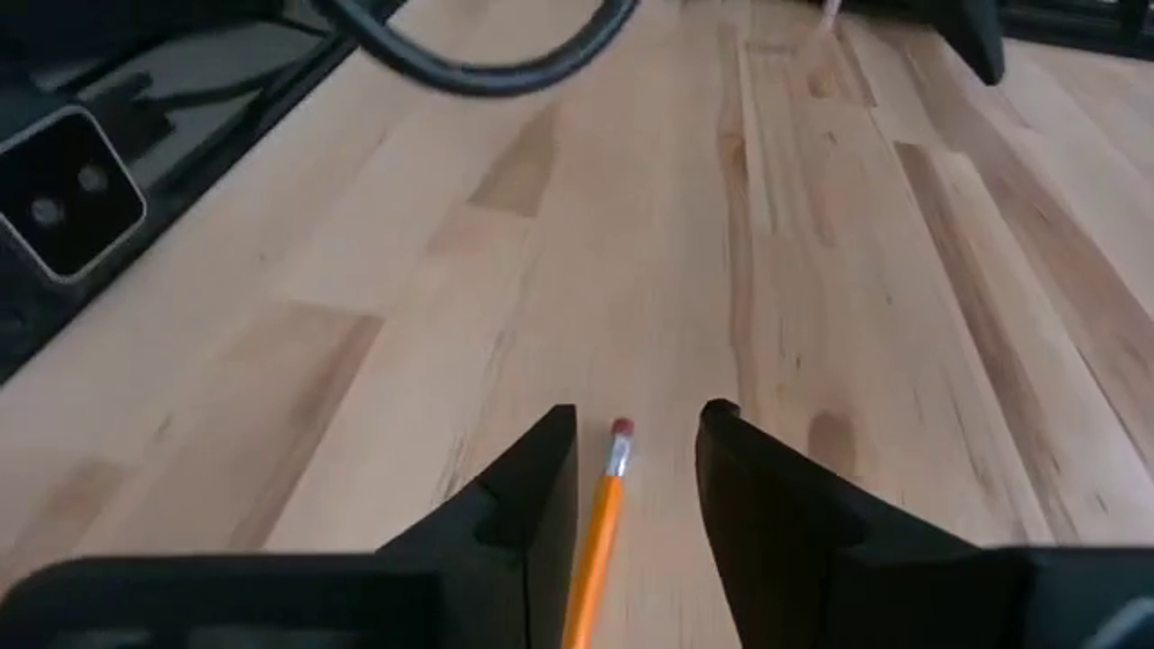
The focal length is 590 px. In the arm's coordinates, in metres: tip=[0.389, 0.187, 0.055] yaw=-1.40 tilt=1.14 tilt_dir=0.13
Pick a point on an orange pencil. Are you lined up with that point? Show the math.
Orange pencil: pixel (586, 588)
Spot straight below the gripper: (612, 565)
Offset right in the image: about -0.007 m
Offset up in the image: about -0.007 m
Image right, in the arm's axes = (cos(yaw), sin(yaw)) = (cos(-1.40), sin(-1.40)) = (0.170, -0.985)
Image up, in the arm's axes = (-sin(yaw), cos(yaw)) = (0.985, 0.170)
Move = offset right * image right + offset up * image up = -0.007 * (0.170, -0.985) + (-0.007) * (0.985, 0.170) = (-0.008, 0.006) m
New position = tip + move = (0.389, 0.187) + (-0.008, 0.006) = (0.381, 0.193) m
Length of the move = sqrt((-0.008)^2 + 0.006^2) = 0.010 m
Lined up (within 0.02 m)? 0.010 < 0.02, so yes
